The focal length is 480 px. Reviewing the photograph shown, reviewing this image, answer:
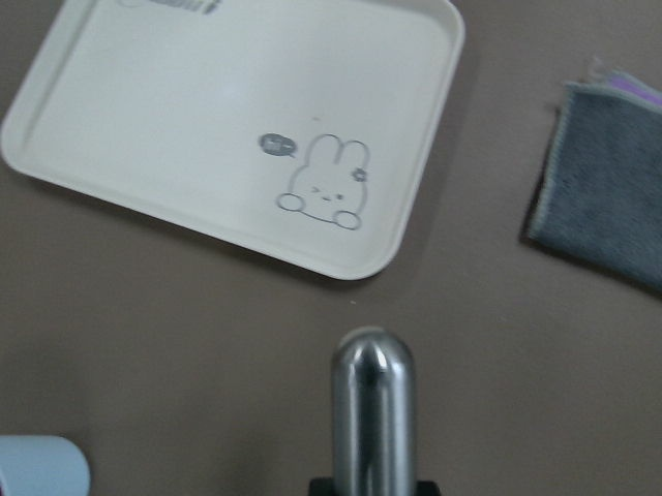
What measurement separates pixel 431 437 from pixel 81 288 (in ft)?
0.837

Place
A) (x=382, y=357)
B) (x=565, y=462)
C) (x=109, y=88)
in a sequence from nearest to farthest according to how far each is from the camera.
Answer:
(x=382, y=357) < (x=565, y=462) < (x=109, y=88)

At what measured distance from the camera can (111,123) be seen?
36.3 centimetres

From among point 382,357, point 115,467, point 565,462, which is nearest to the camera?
point 382,357

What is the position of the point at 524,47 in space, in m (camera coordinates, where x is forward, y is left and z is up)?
(0.343, -0.138, 0.144)

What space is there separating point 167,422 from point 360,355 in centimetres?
23.3

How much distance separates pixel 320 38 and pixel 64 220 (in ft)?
0.762

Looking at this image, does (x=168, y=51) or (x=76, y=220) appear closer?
(x=76, y=220)

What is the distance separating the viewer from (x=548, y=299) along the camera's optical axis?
0.985 ft

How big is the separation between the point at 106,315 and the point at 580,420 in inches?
12.22

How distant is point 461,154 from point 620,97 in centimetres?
10.7

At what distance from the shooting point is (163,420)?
307 millimetres

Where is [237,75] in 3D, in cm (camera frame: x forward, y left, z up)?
(36.2, 7.2, 12.9)

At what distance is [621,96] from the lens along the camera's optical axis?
313 mm

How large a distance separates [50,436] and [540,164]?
36.5cm

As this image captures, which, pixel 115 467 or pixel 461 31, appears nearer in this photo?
pixel 115 467

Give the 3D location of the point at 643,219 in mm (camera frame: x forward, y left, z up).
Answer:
(296, -193, 17)

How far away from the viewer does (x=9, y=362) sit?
12.88 inches

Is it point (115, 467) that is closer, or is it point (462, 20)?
point (115, 467)

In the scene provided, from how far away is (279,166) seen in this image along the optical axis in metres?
0.340

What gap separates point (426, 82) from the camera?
1.128 ft

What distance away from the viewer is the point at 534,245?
0.309m

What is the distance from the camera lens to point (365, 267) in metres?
0.311
